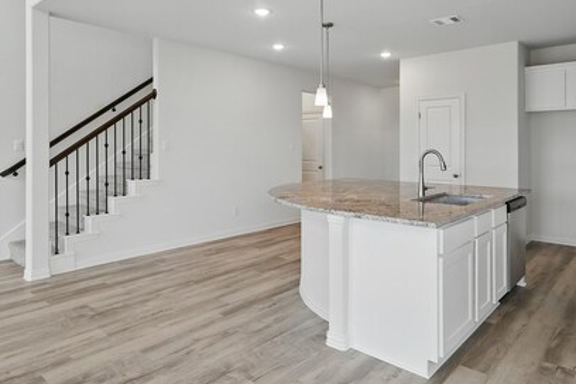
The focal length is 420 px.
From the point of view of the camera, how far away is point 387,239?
8.28 ft

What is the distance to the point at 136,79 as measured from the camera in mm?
6293

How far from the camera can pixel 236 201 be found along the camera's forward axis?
607 cm

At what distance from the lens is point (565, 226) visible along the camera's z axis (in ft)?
17.4

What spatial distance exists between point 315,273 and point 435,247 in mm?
1164

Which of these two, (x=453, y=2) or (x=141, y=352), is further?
(x=453, y=2)

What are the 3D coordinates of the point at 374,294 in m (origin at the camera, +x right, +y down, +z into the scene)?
(0.53, 0.61, 2.63)

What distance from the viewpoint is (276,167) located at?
661 cm

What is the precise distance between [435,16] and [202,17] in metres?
2.32

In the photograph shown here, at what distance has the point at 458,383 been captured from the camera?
2.34m

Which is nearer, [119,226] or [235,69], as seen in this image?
[119,226]

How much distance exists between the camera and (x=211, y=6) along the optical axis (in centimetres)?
378

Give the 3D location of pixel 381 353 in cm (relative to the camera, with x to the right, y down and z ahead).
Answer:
(57, 96, 263)

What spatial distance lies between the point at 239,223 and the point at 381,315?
3.76 meters

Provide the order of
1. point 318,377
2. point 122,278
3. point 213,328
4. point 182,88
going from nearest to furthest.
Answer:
point 318,377
point 213,328
point 122,278
point 182,88

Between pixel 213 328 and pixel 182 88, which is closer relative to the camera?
pixel 213 328

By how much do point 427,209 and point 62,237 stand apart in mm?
3947

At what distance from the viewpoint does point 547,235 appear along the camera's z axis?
5426mm

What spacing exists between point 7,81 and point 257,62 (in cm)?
314

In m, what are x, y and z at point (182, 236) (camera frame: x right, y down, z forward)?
(-1.32, 0.54, 5.44)

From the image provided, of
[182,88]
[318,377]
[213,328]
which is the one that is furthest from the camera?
[182,88]

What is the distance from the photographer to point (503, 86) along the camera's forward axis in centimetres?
494

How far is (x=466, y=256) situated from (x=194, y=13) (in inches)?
128
